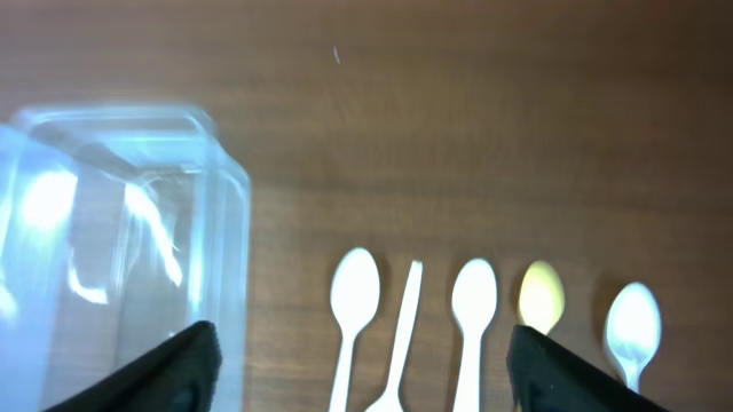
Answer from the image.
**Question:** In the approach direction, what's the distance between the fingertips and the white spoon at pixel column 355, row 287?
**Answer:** Looks like 17 centimetres.

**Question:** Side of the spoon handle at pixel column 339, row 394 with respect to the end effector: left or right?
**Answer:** The answer is left.

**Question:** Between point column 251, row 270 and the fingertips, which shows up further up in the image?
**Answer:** Point column 251, row 270 is further up in the image.

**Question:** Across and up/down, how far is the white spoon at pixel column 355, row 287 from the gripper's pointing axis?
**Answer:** It's 1 centimetre to the left and 11 centimetres down in the gripper's frame.

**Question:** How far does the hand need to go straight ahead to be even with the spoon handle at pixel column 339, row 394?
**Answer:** It's 13 centimetres.

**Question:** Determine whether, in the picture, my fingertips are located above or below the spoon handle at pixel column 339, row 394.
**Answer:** The fingertips appear above the spoon handle at pixel column 339, row 394 in the picture.

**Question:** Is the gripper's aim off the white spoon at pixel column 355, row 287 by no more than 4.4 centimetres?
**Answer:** No.

